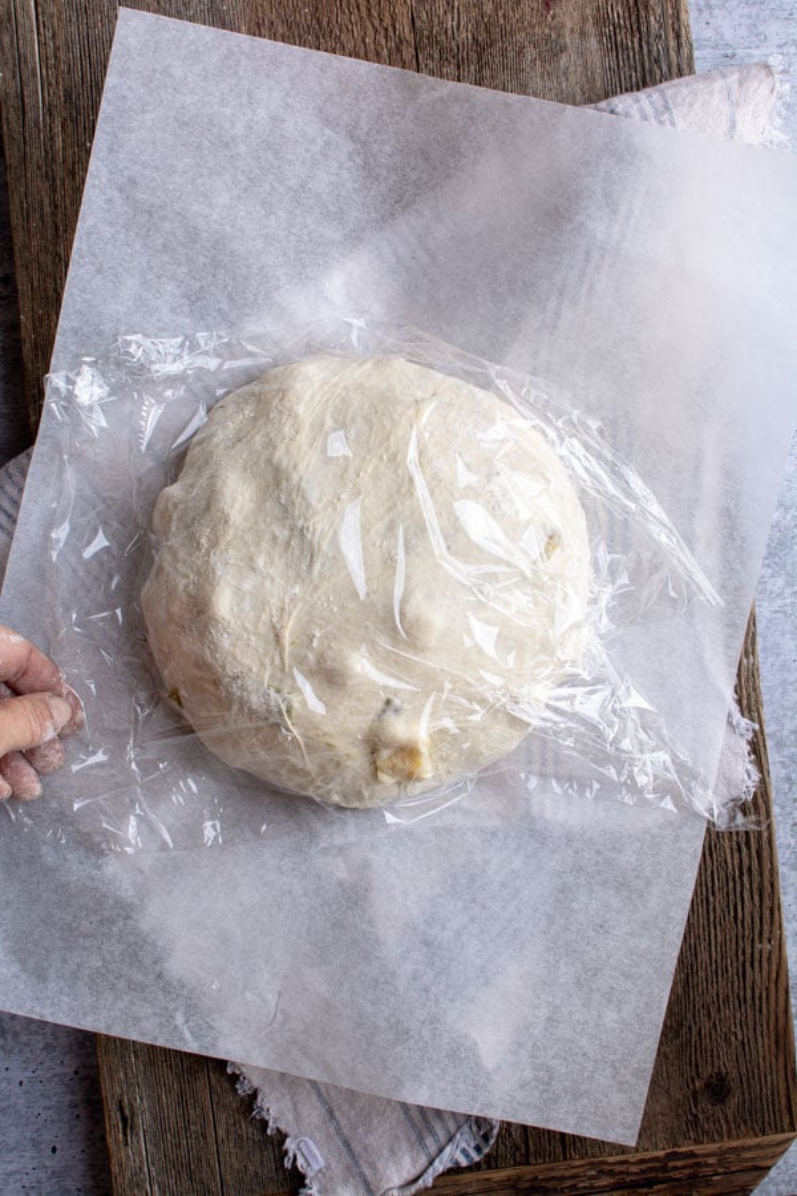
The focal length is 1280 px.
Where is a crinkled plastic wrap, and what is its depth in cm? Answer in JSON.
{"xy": [346, 586], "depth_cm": 49.8}
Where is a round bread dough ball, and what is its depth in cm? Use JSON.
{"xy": [365, 580], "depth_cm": 49.9}
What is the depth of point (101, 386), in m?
0.55
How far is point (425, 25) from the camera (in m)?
0.58
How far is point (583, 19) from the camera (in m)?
0.58
